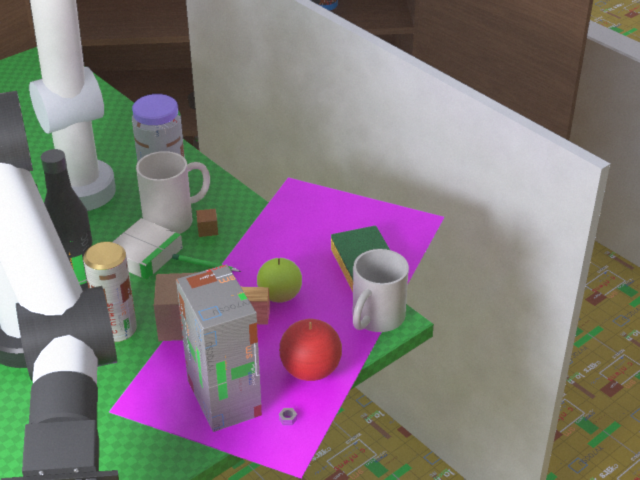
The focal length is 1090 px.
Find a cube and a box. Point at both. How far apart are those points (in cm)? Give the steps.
Cube: pixel (207, 222), depth: about 158.5 cm
Box: pixel (148, 247), depth: about 154.0 cm
Offset in the image plane: about 8.7 cm
Depth offset = 158.5 - 154.0 = 4.5 cm
Distance = sqrt(offset in the image plane^2 + depth offset^2) = sqrt(8.7^2 + 4.5^2) = 9.8 cm
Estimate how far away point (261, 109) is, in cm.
218.9
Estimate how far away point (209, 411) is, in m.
1.294
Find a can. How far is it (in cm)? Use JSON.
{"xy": [115, 284], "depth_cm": 136.6}
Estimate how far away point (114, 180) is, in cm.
167.8
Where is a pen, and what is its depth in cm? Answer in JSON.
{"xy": [200, 262], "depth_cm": 154.3}
